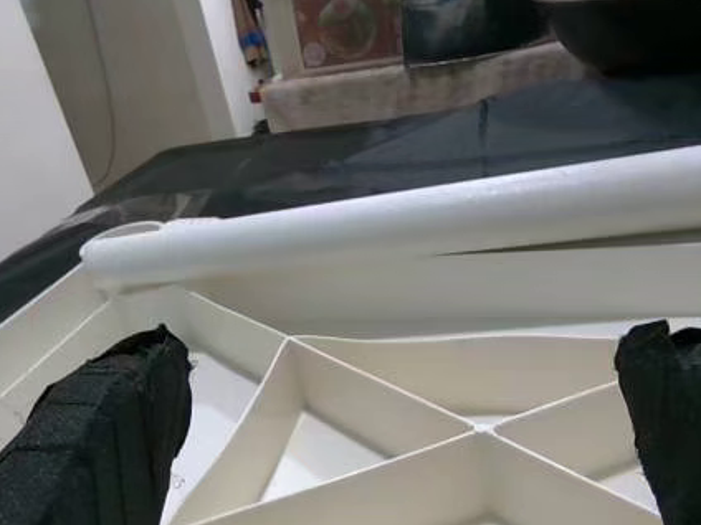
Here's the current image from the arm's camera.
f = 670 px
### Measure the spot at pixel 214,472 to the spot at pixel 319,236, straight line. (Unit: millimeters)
122 millimeters

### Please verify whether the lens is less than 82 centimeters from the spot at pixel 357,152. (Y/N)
Y

